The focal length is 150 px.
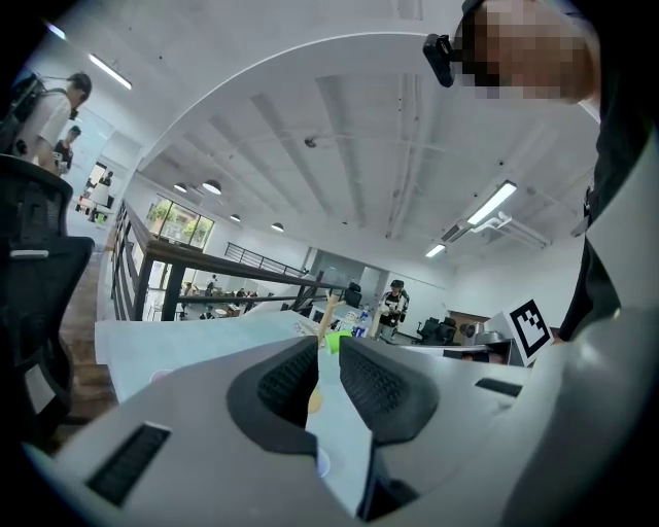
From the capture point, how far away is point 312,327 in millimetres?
1042

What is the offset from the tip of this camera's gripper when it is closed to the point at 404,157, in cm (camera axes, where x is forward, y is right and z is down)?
(225.3, 137.3, -189.6)

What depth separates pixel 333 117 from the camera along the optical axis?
2.231m

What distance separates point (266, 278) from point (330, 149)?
341.9cm

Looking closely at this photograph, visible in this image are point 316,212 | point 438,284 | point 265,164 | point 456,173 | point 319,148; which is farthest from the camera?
point 316,212

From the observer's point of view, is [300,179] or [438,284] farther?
[438,284]

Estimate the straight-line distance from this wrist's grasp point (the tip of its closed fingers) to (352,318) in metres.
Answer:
0.939

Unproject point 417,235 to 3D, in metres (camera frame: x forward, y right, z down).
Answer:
(5.179, 3.262, -0.891)

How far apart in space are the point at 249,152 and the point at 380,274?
625.4cm

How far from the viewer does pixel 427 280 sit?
5454mm

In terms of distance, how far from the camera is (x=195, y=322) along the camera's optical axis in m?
0.522

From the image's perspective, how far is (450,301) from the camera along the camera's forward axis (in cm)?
486.8

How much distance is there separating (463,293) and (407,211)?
3.393 m

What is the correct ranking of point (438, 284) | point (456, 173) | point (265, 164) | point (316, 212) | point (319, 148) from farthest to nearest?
point (316, 212) → point (438, 284) → point (265, 164) → point (319, 148) → point (456, 173)

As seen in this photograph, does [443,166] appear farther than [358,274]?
No

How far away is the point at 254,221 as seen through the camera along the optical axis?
728.5 cm

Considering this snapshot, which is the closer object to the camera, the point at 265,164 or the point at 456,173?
the point at 456,173

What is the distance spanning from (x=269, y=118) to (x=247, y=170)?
2.494 metres

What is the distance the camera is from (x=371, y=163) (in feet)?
10.255

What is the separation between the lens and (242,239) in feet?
23.199

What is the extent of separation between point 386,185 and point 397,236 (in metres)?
2.885

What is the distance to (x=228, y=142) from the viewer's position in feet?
10.747

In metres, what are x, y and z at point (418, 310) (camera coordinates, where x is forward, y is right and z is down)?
(5.252, 3.427, 1.918)

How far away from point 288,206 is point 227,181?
9.141 ft

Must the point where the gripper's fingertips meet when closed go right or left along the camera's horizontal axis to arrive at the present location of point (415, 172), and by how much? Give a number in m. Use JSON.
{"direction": "right", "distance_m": 1.676}

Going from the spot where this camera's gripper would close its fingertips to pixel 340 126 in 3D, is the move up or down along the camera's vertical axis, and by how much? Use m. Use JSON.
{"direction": "up", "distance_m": 2.615}

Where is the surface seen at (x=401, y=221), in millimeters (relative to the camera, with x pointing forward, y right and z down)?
(4618, 2329, -1206)
